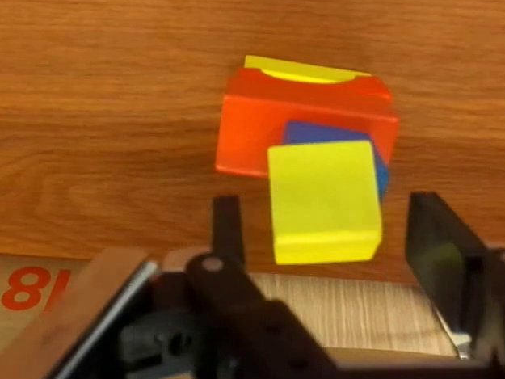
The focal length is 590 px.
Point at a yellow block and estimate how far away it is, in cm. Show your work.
Position in the image: (327, 224)
Edge pixels: (272, 206), (378, 199)
Span in pixels = √((378 - 272)² + (206 - 199)²) = 106 px
Physical span ≈ 3.0 cm
Depth = focal length × physical span / span in pixels = 590 × 3.0 / 106 = 16.7 cm
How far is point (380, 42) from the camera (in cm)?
28.6
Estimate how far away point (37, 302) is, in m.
0.33
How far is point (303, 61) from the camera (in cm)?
29.2
